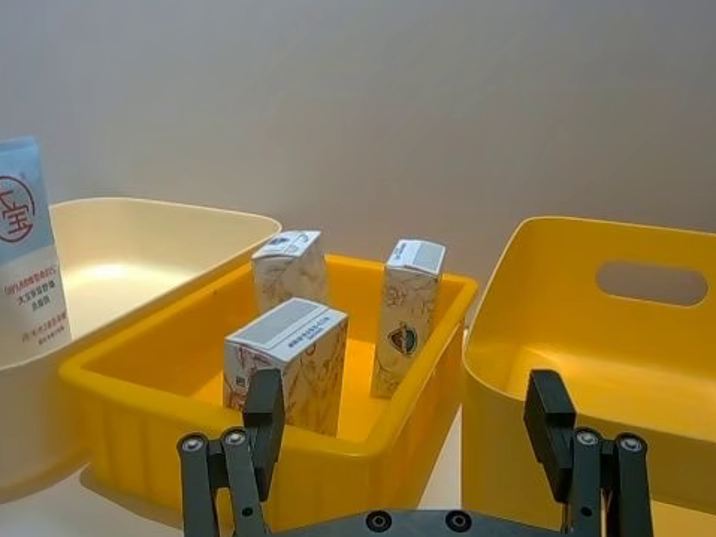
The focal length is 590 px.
Give me the depth of the surface at x=36, y=474. approximately 32.1 cm
Give me the depth of the surface at x=99, y=238. approximately 63.1 cm
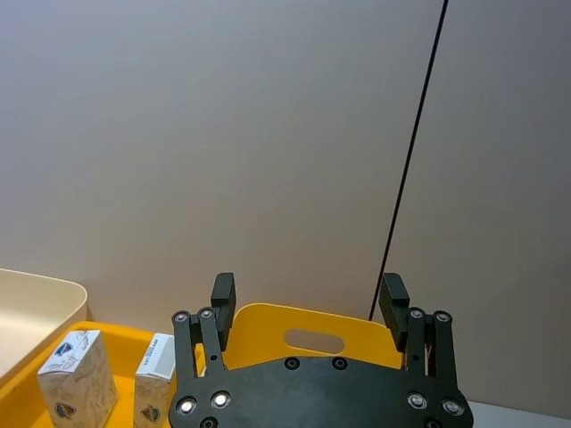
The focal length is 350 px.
Give me the depth of the surface at x=501, y=209. approximately 40.0 cm
Give me the depth of the surface at x=159, y=54. approximately 39.0 cm
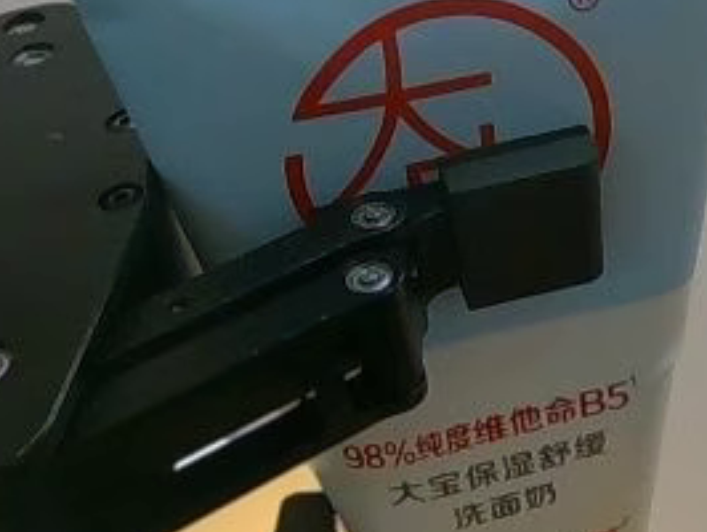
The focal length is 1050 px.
Give me the depth of the surface at x=668, y=509. approximately 43.8 cm
Give me the depth of the surface at x=599, y=19. approximately 12.1 cm
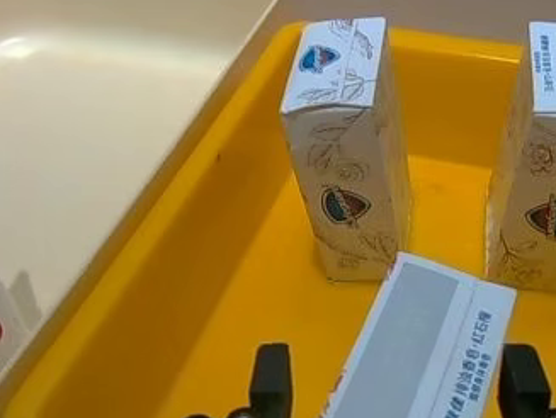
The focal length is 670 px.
Give me the depth of the surface at x=446, y=291. approximately 17.3 cm
Give me the depth of the surface at x=544, y=391. approximately 15.3 cm
